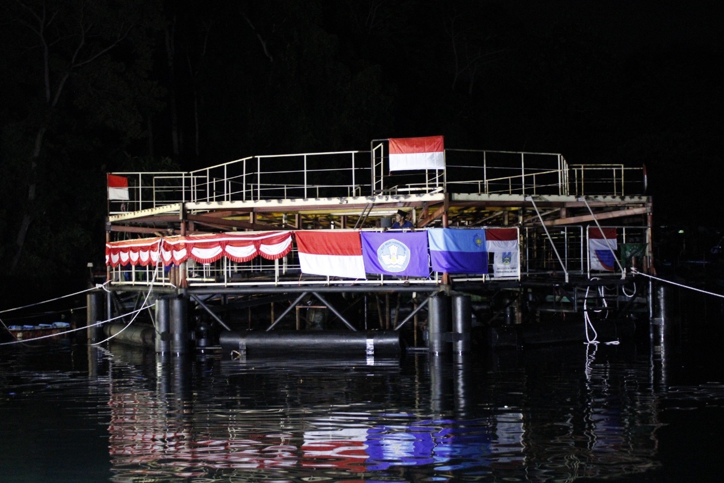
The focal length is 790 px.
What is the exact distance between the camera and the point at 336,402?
16.8 m

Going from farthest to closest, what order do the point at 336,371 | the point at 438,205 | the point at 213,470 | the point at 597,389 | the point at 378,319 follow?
1. the point at 378,319
2. the point at 438,205
3. the point at 336,371
4. the point at 597,389
5. the point at 213,470

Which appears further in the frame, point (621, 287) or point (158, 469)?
point (621, 287)

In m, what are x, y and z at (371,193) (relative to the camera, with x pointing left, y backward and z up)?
(-0.30, -25.72, 1.55)

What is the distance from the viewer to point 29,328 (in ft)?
105

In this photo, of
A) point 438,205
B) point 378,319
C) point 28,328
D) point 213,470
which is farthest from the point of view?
point 378,319

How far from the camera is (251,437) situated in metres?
13.5

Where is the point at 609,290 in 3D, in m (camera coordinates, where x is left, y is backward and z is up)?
(-11.32, -36.12, -2.25)

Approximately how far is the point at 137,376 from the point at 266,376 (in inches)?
146

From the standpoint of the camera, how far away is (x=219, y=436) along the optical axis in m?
13.6

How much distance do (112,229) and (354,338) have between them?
13319 mm

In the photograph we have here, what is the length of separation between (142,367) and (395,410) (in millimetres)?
10584

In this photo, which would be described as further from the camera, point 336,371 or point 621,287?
point 621,287

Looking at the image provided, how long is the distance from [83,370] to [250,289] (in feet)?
18.4

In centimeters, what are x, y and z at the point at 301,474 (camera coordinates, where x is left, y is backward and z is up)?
(86, -1120, -330)

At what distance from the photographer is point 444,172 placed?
24.1m

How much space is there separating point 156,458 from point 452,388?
315 inches

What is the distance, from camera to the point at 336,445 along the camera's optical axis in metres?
12.9

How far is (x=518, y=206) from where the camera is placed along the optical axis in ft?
87.9

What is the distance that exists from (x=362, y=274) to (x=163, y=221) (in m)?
9.58

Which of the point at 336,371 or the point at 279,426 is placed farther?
the point at 336,371

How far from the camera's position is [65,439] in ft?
44.9

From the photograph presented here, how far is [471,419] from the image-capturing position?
14.7 m
